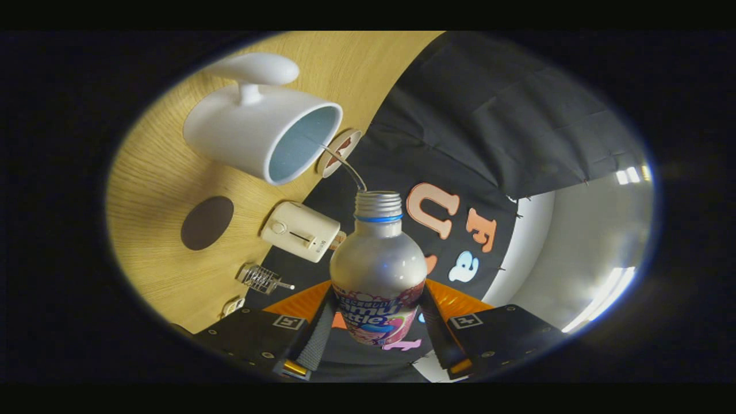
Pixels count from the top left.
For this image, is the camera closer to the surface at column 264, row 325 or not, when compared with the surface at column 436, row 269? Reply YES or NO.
YES
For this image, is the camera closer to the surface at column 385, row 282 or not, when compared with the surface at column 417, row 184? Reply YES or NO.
YES
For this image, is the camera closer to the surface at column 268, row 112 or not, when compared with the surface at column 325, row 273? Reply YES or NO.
YES
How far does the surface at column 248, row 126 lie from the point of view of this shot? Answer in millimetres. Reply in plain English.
I'd say 70 millimetres.
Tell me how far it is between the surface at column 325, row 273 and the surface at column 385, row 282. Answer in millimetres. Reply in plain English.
Close to 704 millimetres.
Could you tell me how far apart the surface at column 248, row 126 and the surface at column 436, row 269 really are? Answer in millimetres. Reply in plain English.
Straight line: 939 millimetres.
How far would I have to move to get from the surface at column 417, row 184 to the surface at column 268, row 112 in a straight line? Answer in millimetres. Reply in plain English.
approx 826 millimetres
